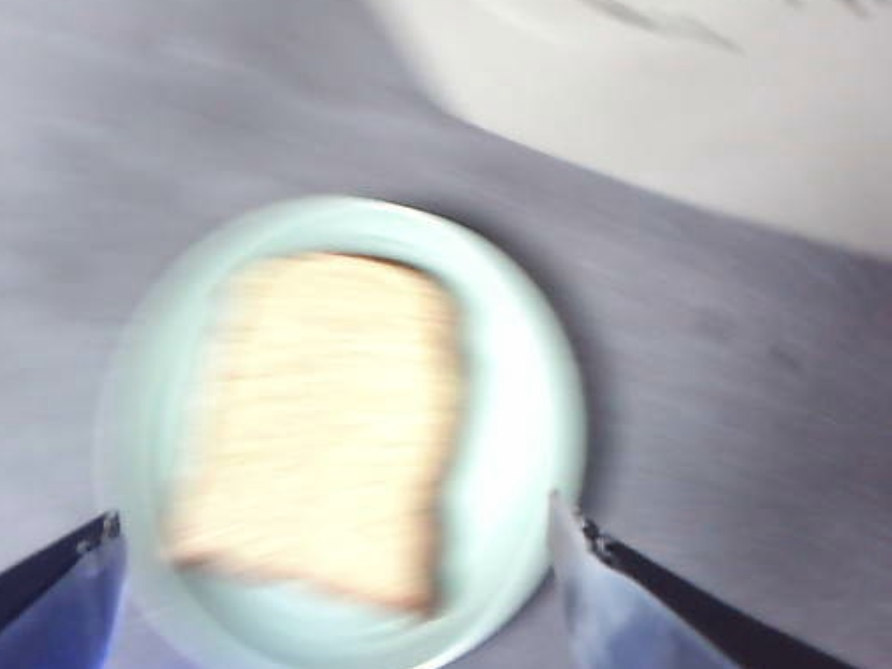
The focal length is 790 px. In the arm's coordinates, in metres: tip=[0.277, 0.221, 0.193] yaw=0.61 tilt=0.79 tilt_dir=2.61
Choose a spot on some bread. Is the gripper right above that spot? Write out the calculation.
Bread: at (326, 418)
Spot straight below the gripper: (528, 601)
Offset right in the image ≈ -0.073 m
Offset up in the image ≈ 0.070 m
Image right, in the arm's axes = (cos(yaw), sin(yaw)) = (cos(0.61), sin(0.61)) = (0.820, 0.573)
Image up, in the arm's axes = (-sin(yaw), cos(yaw)) = (-0.573, 0.820)
Move = offset right · image right + offset up · image up = -0.073 · (0.820, 0.573) + 0.070 · (-0.573, 0.820) = (-0.100, 0.016) m
Target = tip + move = (0.277, 0.221) + (-0.100, 0.016) = (0.177, 0.237) m
Length of the move = √((-0.100)² + 0.016²) = 0.101 m
Lined up (within 0.02 m)? 0.101 ≥ 0.02, so no
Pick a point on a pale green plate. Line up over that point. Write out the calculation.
Pale green plate: at (498, 530)
Spot straight below the gripper: (528, 601)
Offset right in the image ≈ -0.009 m
Offset up in the image ≈ 0.025 m
Image right, in the arm's axes = (cos(yaw), sin(yaw)) = (cos(0.61), sin(0.61)) = (0.820, 0.573)
Image up, in the arm's axes = (-sin(yaw), cos(yaw)) = (-0.573, 0.820)
Move = offset right · image right + offset up · image up = -0.009 · (0.820, 0.573) + 0.025 · (-0.573, 0.820) = (-0.022, 0.015) m
Target = tip + move = (0.277, 0.221) + (-0.022, 0.015) = (0.255, 0.236) m
Length of the move = √((-0.022)² + 0.015²) = 0.027 m
Lined up already (within 0.02 m)? 0.027 ≥ 0.02, so no
